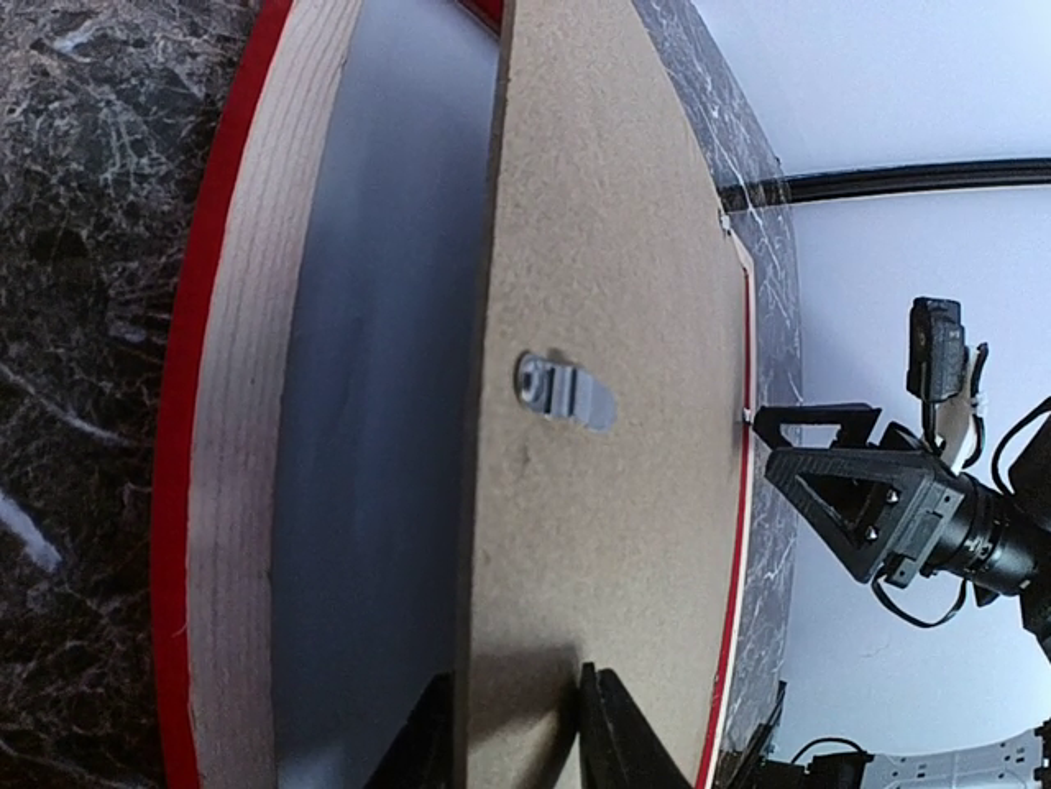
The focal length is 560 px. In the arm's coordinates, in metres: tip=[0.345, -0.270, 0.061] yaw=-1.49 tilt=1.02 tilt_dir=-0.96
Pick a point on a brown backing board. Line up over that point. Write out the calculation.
Brown backing board: at (600, 535)
Spot straight below the gripper: (524, 695)
Error right in the picture: about 0.020 m
Error up in the picture: about 0.027 m
Picture right, in the arm's axes = (cos(yaw), sin(yaw)) = (cos(-1.49), sin(-1.49)) = (0.081, -0.997)
Picture up, in the arm's axes = (-sin(yaw), cos(yaw)) = (0.997, 0.081)
Move = error right * picture right + error up * picture up = 0.020 * (0.081, -0.997) + 0.027 * (0.997, 0.081) = (0.029, -0.018) m
Target = tip + move = (0.345, -0.270) + (0.029, -0.018) = (0.374, -0.288) m
Length of the move = sqrt(0.029^2 + (-0.018)^2) = 0.034 m
Lined up to begin with (within 0.02 m)? 0.034 >= 0.02, so no
